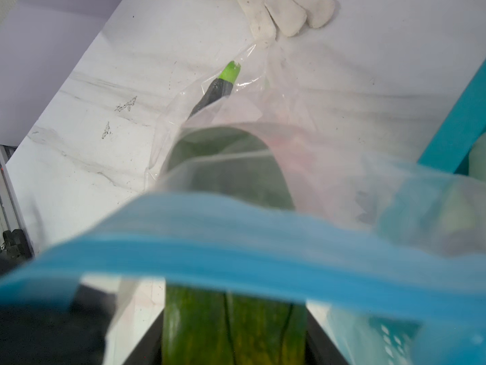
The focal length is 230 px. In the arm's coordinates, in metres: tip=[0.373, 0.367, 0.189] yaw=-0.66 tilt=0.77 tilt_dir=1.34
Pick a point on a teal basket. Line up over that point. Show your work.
Teal basket: pixel (485, 106)
Spot straight below the gripper: (229, 316)
Gap right in the picture: about 0.125 m
Gap up in the picture: about 0.093 m
Picture right, in the arm's axes = (cos(yaw), sin(yaw)) = (cos(-0.66), sin(-0.66)) = (0.790, -0.613)
Picture up, in the arm's axes = (-sin(yaw), cos(yaw)) = (0.613, 0.790)
Move = gap right * picture right + gap up * picture up = 0.125 * (0.790, -0.613) + 0.093 * (0.613, 0.790) = (0.156, -0.003) m
New position = tip + move = (0.373, 0.367) + (0.156, -0.003) = (0.529, 0.364) m
Length of the move = sqrt(0.156^2 + (-0.003)^2) = 0.156 m
Already lined up (within 0.02 m)? 0.156 >= 0.02, so no
